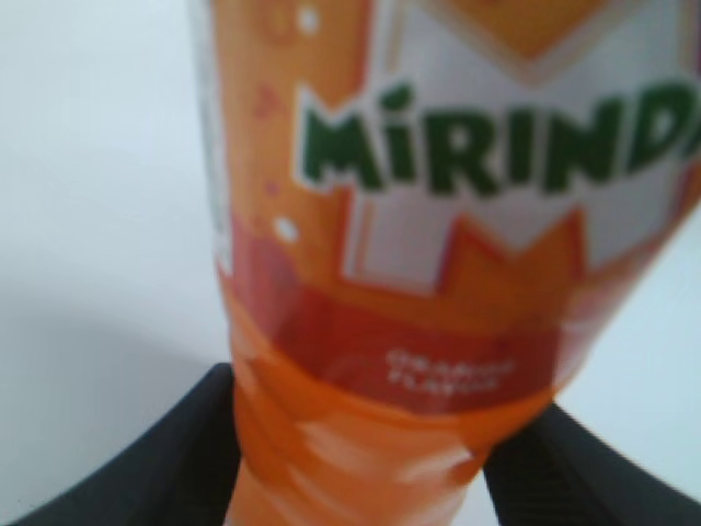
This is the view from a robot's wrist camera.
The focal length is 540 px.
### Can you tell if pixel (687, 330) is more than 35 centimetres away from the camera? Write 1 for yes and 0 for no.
0

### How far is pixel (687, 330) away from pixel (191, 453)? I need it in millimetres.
approx. 196 millimetres

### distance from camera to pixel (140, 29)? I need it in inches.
approx. 13.1 inches

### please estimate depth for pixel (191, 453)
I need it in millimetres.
approx. 85 millimetres

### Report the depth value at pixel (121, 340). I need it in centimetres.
approx. 18.2 centimetres

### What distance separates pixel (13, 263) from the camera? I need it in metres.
approx. 0.199 metres

